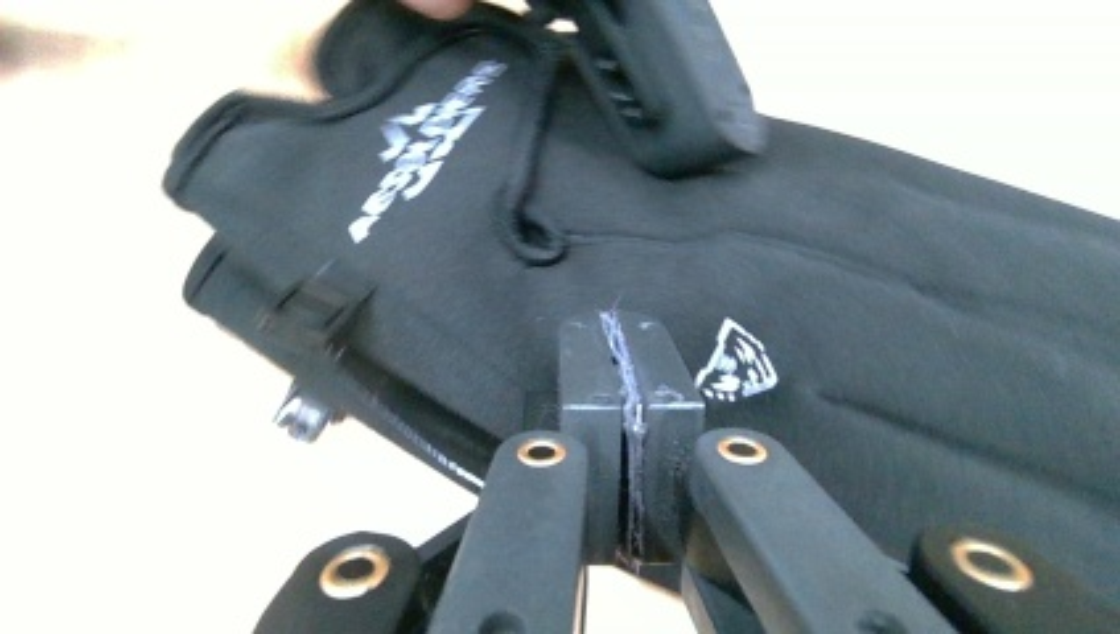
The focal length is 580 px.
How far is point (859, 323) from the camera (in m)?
0.15
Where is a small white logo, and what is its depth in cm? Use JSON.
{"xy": [738, 360], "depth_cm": 14.1}
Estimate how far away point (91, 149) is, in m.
0.17
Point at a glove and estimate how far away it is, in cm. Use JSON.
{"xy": [899, 318], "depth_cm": 14.8}
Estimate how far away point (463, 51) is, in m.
0.18
